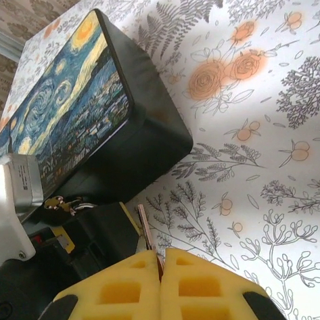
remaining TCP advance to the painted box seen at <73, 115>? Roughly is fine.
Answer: 17 centimeters
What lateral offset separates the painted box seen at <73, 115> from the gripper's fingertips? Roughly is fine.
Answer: left 8 centimeters
